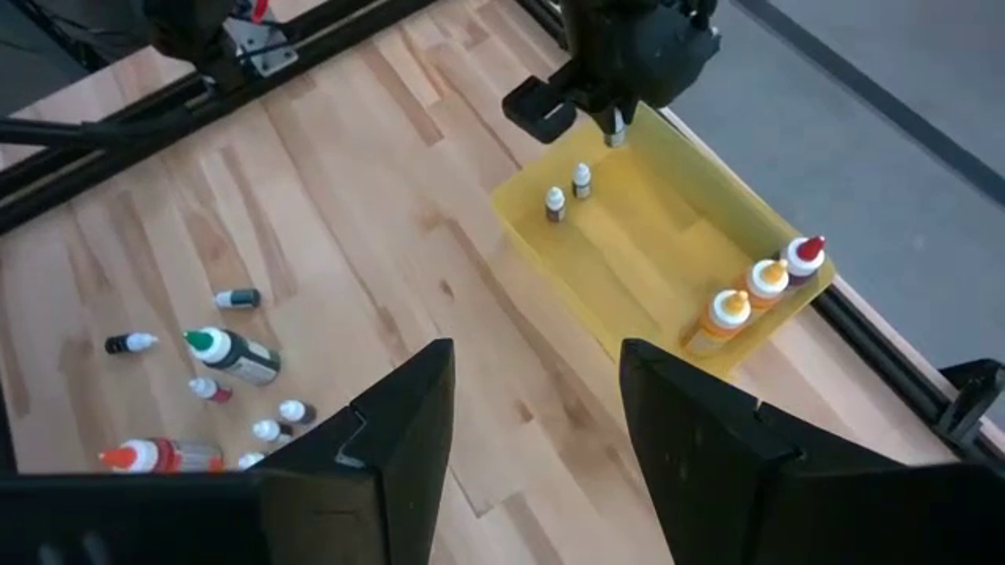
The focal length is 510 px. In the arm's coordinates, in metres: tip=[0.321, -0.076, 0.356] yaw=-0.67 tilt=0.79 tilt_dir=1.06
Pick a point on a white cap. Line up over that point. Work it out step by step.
White cap: at (556, 196)
Where the gripper would land: (579, 472)
Error right in the image: about -0.007 m
Error up in the image: about 0.249 m
Image right, in the arm's axes = (cos(yaw), sin(yaw)) = (cos(-0.67), sin(-0.67)) = (0.784, -0.621)
Image up, in the arm's axes = (-sin(yaw), cos(yaw)) = (0.621, 0.784)
Move = error right * image right + error up * image up = -0.007 * (0.784, -0.621) + 0.249 * (0.621, 0.784) = (0.149, 0.200) m
New position = tip + move = (0.321, -0.076) + (0.149, 0.200) = (0.470, 0.124) m
Distance to move = sqrt(0.149^2 + 0.200^2) = 0.249 m
Lined up already (within 0.02 m)? 0.249 >= 0.02, so no
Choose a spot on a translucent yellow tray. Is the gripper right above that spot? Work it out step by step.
Translucent yellow tray: at (657, 242)
Where the gripper would land: (579, 472)
Error right in the image: about 0.089 m
Error up in the image: about 0.216 m
Image right, in the arm's axes = (cos(yaw), sin(yaw)) = (cos(-0.67), sin(-0.67)) = (0.784, -0.621)
Image up, in the arm's axes = (-sin(yaw), cos(yaw)) = (0.621, 0.784)
Move = error right * image right + error up * image up = 0.089 * (0.784, -0.621) + 0.216 * (0.621, 0.784) = (0.204, 0.114) m
New position = tip + move = (0.321, -0.076) + (0.204, 0.114) = (0.525, 0.038) m
Distance to move = sqrt(0.204^2 + 0.114^2) = 0.234 m
Lined up (within 0.02 m)? 0.234 >= 0.02, so no
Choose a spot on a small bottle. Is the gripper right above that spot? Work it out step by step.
Small bottle: at (231, 353)
Where the gripper would land: (579, 472)
Error right in the image: about -0.287 m
Error up in the image: about 0.090 m
Image right, in the arm's axes = (cos(yaw), sin(yaw)) = (cos(-0.67), sin(-0.67)) = (0.784, -0.621)
Image up, in the arm's axes = (-sin(yaw), cos(yaw)) = (0.621, 0.784)
Move = error right * image right + error up * image up = -0.287 * (0.784, -0.621) + 0.090 * (0.621, 0.784) = (-0.169, 0.249) m
New position = tip + move = (0.321, -0.076) + (-0.169, 0.249) = (0.152, 0.173) m
Distance to move = sqrt((-0.169)^2 + 0.249^2) = 0.301 m
Lined up (within 0.02 m)? 0.301 >= 0.02, so no
